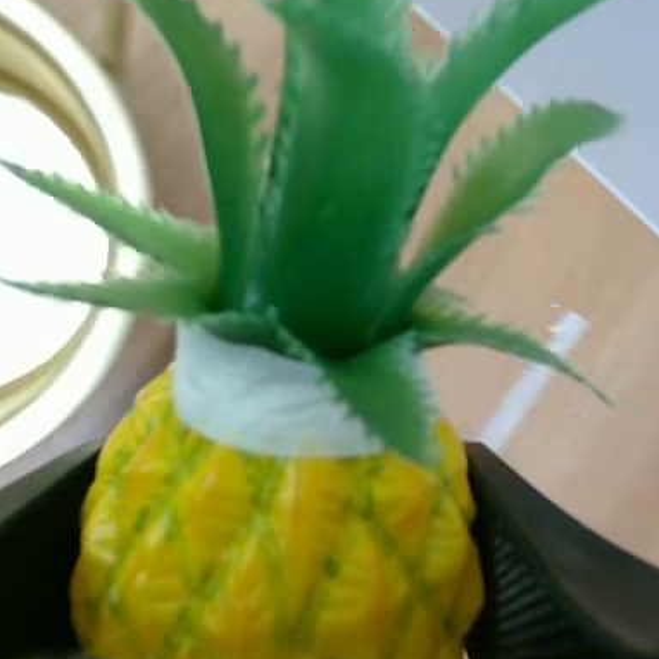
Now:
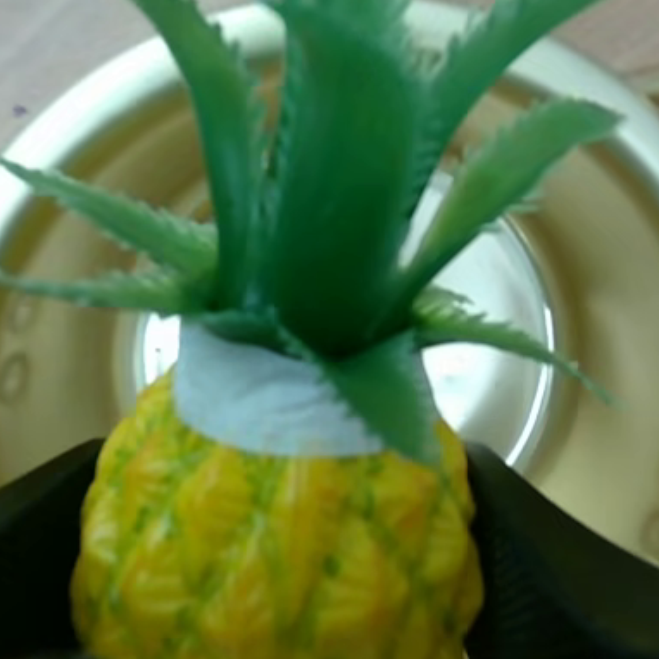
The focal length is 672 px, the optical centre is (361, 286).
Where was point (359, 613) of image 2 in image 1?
moved
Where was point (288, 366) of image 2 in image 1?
moved
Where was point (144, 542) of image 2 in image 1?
moved
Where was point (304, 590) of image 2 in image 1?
moved
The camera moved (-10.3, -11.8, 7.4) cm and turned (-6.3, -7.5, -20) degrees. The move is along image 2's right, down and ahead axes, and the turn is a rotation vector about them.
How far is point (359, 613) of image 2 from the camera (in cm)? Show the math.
Same point in image 1: it moved, so can't triangulate
Depth by eye ~ 8.2 cm
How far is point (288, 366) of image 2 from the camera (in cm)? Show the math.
Same point in image 1: it moved, so can't triangulate
Depth by eye ~ 9.0 cm
